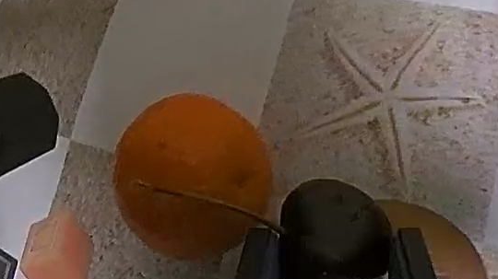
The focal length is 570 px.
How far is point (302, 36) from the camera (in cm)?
16.4
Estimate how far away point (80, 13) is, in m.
0.19
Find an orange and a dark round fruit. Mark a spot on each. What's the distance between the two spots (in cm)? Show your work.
Orange: at (189, 143), depth ≈ 12.8 cm
Dark round fruit: at (337, 234), depth ≈ 12.1 cm
Gap across the image ≈ 3.9 cm
Depth gap = 12.8 - 12.1 = 0.7 cm
Distance = sqrt(gap across the image^2 + depth gap^2) = sqrt(3.9^2 + 0.7^2) = 4.0 cm
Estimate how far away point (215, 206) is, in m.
0.13
